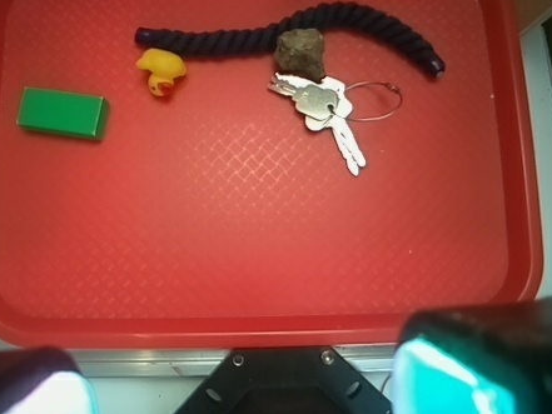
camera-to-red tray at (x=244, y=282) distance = 28.6 cm
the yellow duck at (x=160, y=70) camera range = 27.9 cm
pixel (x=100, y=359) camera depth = 27.4 cm
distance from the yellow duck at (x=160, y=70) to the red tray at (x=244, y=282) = 15.6 cm
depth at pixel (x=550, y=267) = 31.2 cm
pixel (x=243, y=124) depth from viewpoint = 30.2 cm
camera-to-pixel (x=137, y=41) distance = 29.7 cm
